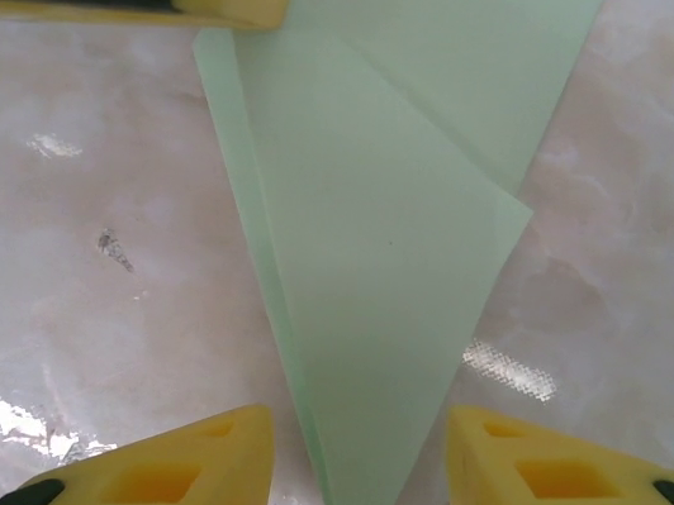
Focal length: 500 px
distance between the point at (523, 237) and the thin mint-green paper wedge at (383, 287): 4.1 cm
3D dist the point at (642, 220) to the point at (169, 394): 13.7 cm
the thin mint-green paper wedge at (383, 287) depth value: 13.2 cm
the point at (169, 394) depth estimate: 12.9 cm
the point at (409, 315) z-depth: 13.2 cm
